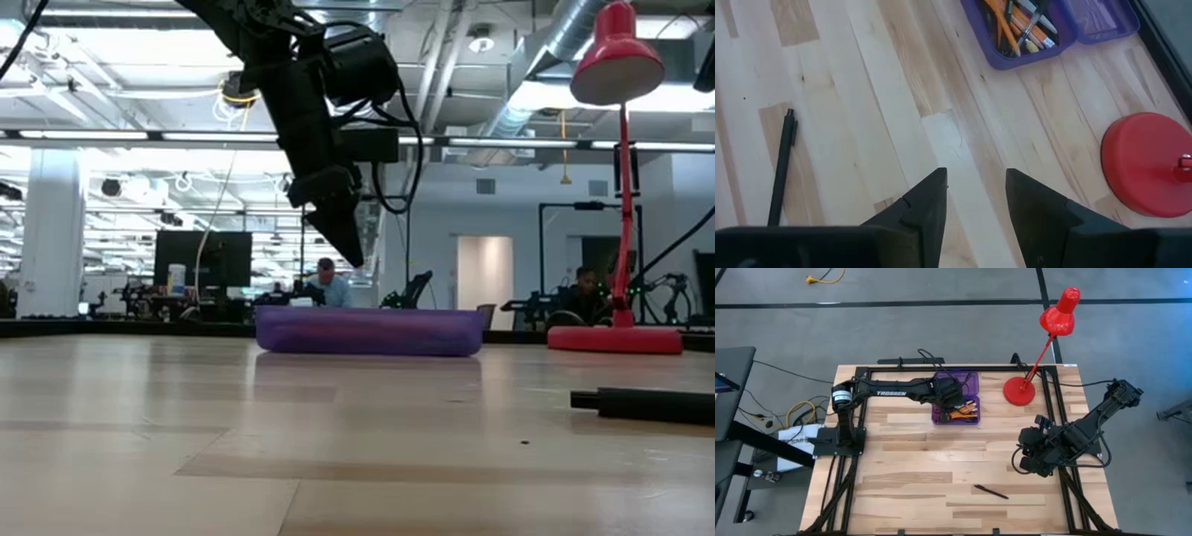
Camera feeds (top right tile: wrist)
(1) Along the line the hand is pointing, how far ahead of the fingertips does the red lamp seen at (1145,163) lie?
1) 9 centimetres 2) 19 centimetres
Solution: 2
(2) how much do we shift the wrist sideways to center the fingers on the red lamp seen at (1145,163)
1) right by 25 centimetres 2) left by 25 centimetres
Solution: 1
